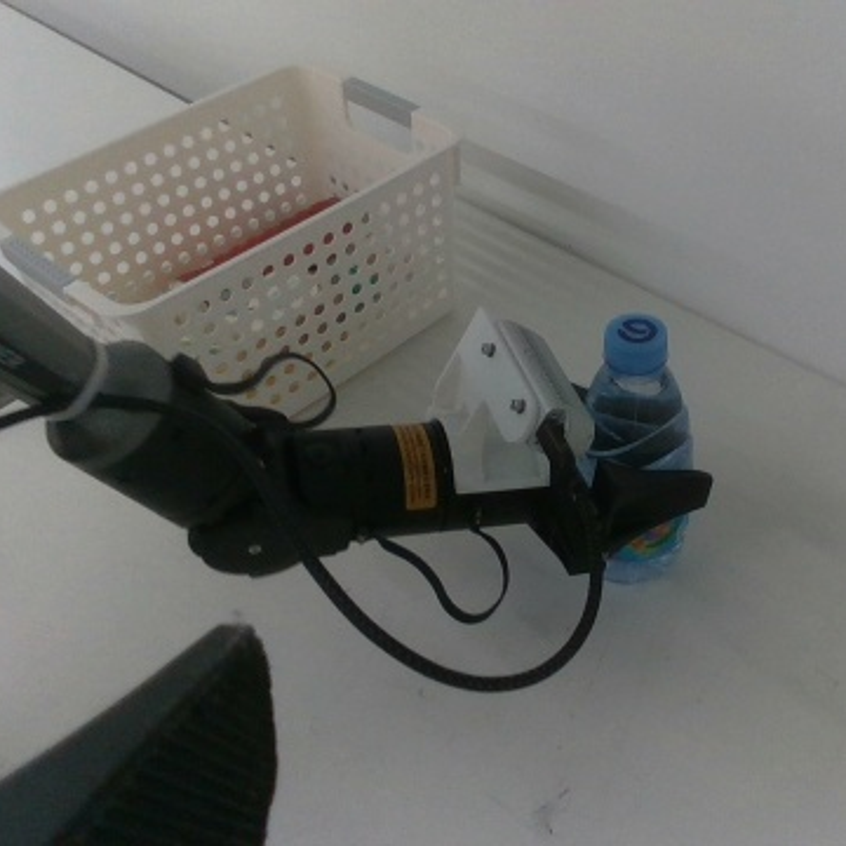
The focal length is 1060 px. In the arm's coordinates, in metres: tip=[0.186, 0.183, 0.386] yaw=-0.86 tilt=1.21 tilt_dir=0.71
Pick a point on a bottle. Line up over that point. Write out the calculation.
Bottle: at (635, 400)
Spot straight below the gripper: below the image
Offset right in the image: about 0.037 m
Offset up in the image: about 0.323 m
Image right, in the arm's axes = (cos(yaw), sin(yaw)) = (cos(-0.86), sin(-0.86)) = (0.652, -0.758)
Image up, in the arm's axes = (-sin(yaw), cos(yaw)) = (0.758, 0.652)
Move = offset right * image right + offset up * image up = 0.037 * (0.652, -0.758) + 0.323 * (0.758, 0.652) = (0.269, 0.183) m
New position = tip + move = (0.186, 0.183) + (0.269, 0.183) = (0.455, 0.366) m
Distance to move = sqrt(0.269^2 + 0.183^2) = 0.325 m
Lined up before moving (within 0.02 m)? 0.325 >= 0.02, so no
